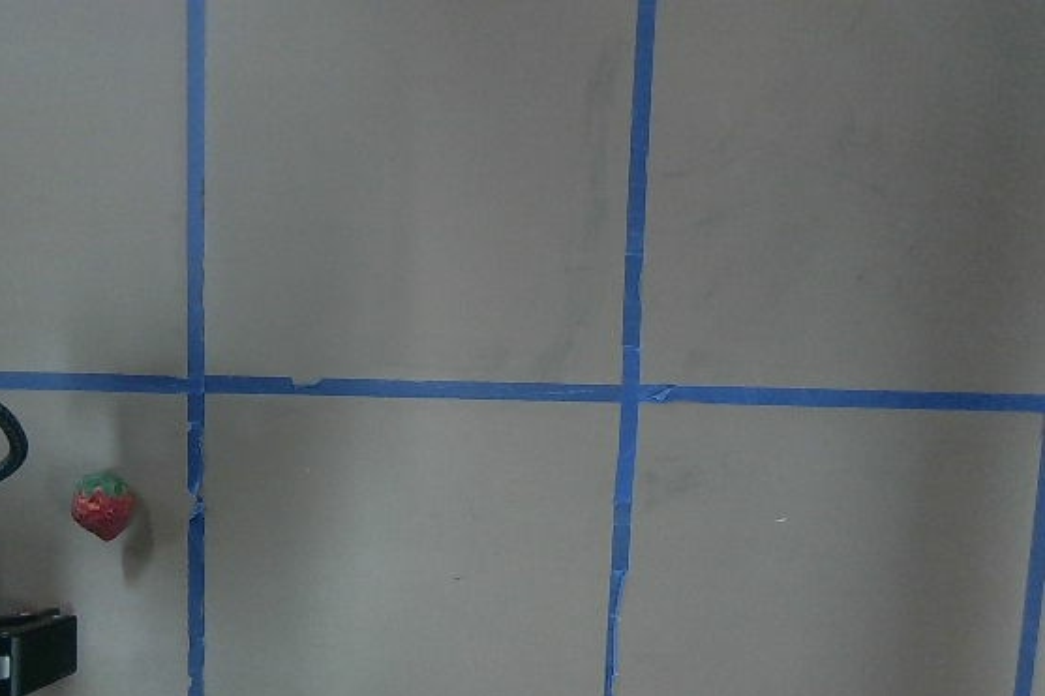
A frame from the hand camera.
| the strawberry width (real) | 0.031 m |
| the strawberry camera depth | 0.469 m |
